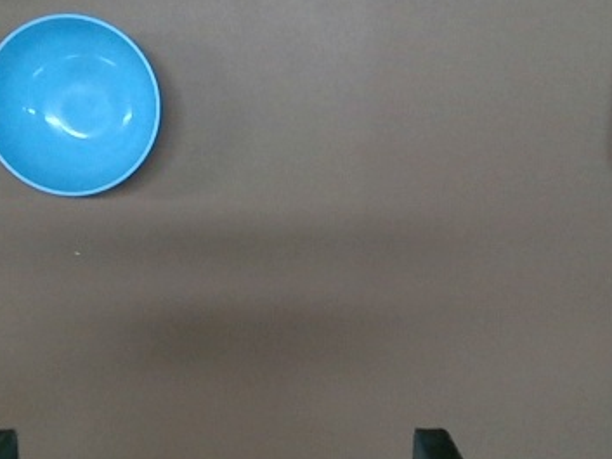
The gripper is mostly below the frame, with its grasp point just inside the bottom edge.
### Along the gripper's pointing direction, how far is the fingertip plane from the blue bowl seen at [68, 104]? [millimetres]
378

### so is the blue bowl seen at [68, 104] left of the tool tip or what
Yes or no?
yes

